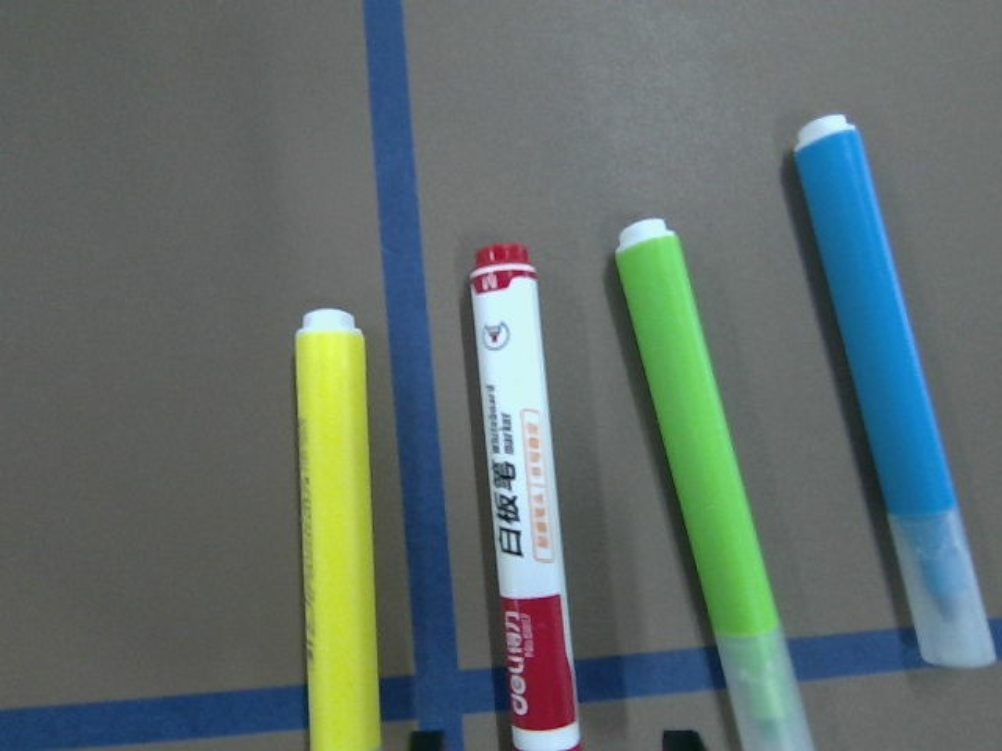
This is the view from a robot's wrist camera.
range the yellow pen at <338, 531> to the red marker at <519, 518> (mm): 40
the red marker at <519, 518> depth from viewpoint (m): 0.162
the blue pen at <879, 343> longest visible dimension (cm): 13.4
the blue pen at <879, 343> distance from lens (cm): 17.1
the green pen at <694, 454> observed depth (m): 0.167
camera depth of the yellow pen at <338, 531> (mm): 160
